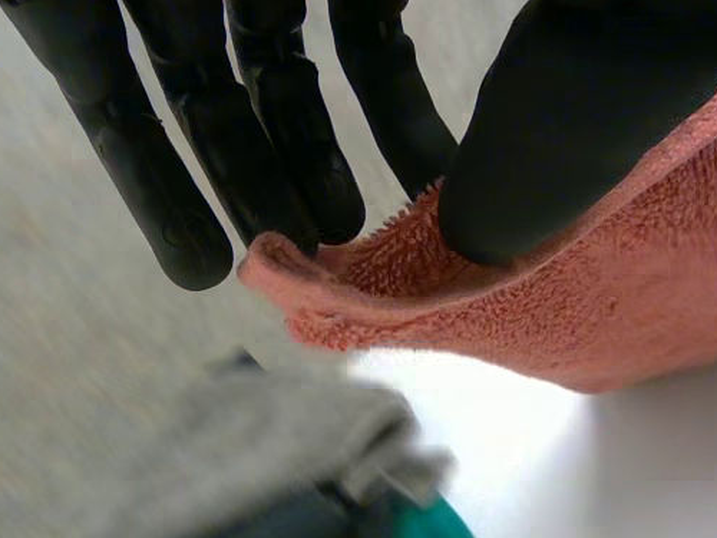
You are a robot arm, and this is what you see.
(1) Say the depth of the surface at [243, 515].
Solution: 35.6 cm.
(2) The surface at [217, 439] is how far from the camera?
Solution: 43.7 cm.
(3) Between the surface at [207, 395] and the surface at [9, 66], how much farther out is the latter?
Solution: 14.7 cm.
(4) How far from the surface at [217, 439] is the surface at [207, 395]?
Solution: 5.5 cm.
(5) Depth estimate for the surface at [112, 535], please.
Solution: 37.3 cm.
